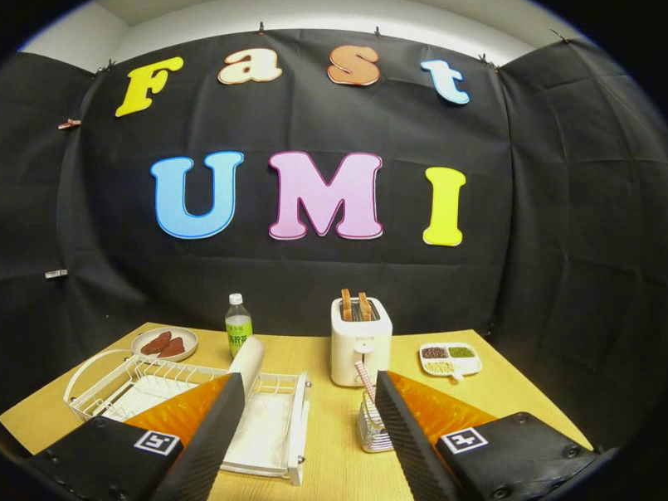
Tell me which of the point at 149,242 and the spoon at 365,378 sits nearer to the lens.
spoon at 365,378

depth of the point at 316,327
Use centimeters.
85.8

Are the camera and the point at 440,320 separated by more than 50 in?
nope

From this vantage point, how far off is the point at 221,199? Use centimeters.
77.0

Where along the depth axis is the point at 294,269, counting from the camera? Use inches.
32.6

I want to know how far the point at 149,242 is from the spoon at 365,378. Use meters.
0.817

